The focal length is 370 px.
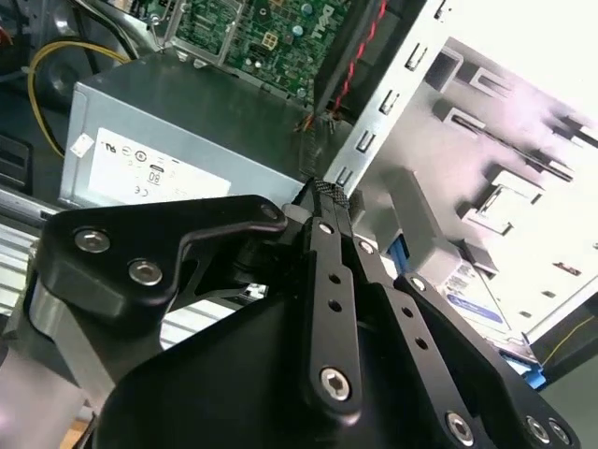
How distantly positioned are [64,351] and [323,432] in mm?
53

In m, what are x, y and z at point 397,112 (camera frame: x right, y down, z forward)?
(0.048, -0.052, 0.177)

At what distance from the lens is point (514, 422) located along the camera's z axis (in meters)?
0.08

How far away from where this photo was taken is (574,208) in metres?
0.39

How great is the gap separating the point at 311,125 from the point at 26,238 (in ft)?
0.66

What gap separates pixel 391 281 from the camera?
0.390ft

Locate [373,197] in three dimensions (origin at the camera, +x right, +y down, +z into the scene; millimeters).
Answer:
(79, -25, 388)

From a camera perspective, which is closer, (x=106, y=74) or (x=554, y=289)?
(x=106, y=74)

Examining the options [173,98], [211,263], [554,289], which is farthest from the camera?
[554,289]

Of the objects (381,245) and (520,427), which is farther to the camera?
(381,245)

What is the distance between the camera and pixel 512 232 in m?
0.39

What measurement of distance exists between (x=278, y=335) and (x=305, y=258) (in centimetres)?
3.0

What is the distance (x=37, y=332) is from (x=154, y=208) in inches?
1.45

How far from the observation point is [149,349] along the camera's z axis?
71 millimetres

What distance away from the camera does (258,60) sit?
31.0 centimetres

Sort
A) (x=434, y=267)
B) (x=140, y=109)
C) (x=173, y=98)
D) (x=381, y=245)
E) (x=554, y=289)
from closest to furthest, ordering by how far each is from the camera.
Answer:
(x=140, y=109) < (x=173, y=98) < (x=434, y=267) < (x=381, y=245) < (x=554, y=289)

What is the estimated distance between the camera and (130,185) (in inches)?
8.70

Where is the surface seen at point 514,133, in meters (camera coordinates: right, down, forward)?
(0.204, -0.083, 0.346)

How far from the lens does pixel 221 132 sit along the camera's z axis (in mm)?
221

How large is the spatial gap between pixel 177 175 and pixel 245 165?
0.04 meters

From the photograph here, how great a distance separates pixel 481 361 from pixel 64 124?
1.259 ft

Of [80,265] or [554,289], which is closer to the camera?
[80,265]

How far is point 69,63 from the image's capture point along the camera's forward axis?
327 mm
